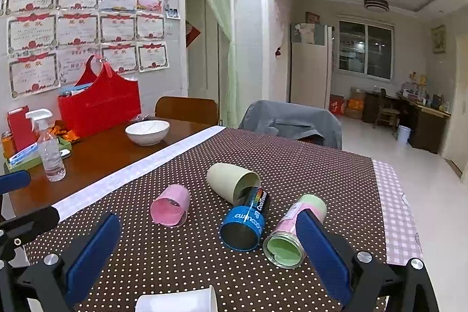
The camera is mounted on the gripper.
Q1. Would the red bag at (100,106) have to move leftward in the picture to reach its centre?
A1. no

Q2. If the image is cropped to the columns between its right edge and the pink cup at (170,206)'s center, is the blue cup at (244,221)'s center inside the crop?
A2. yes

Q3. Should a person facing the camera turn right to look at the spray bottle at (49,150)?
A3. yes

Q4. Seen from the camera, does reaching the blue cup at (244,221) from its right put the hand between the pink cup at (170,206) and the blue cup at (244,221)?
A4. no

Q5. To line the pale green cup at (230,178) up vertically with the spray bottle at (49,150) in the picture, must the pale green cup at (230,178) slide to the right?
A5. no

